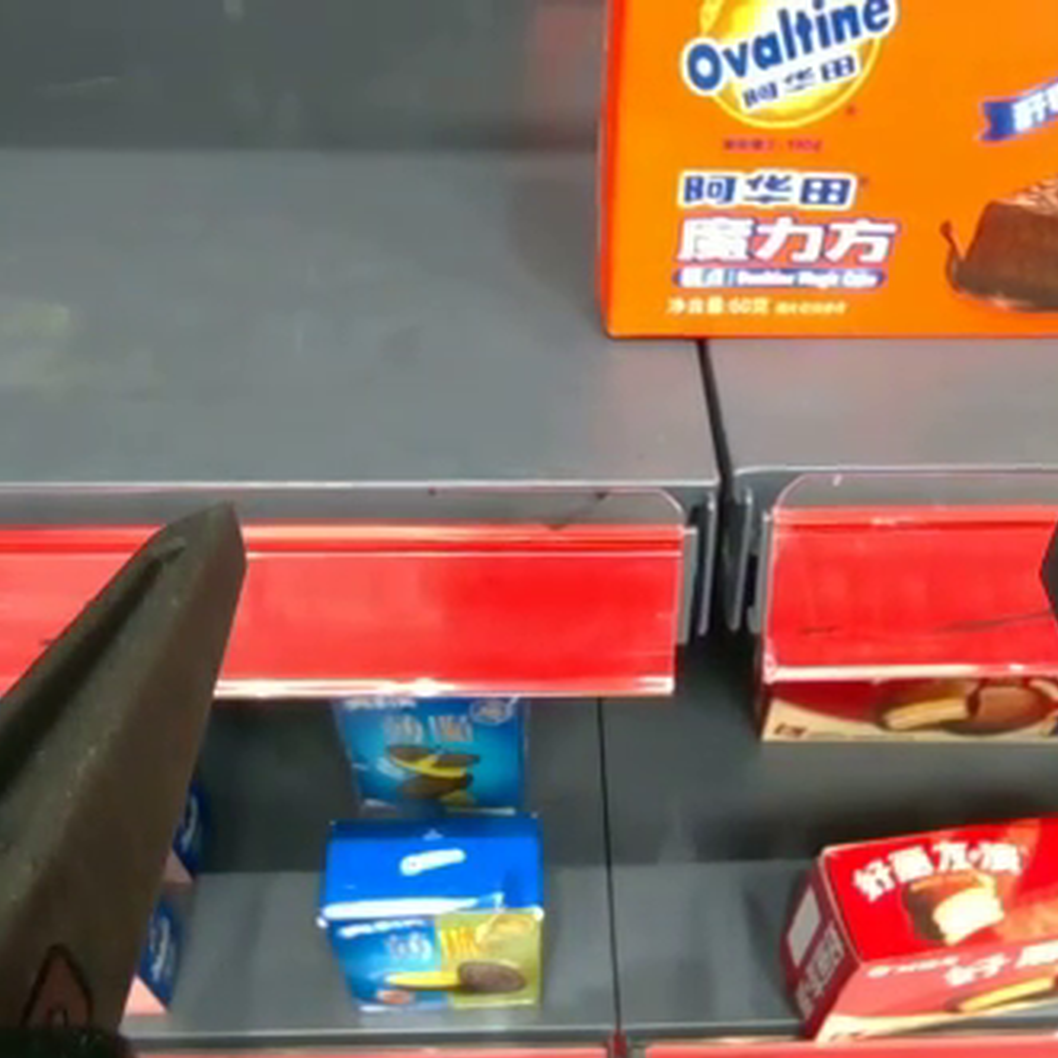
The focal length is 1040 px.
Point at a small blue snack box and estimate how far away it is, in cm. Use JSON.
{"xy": [429, 883], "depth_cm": 46.1}
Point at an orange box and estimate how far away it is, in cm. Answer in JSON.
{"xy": [1005, 164], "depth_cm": 22.0}
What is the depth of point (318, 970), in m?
0.554
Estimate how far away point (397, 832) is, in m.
0.475
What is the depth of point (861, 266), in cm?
23.8
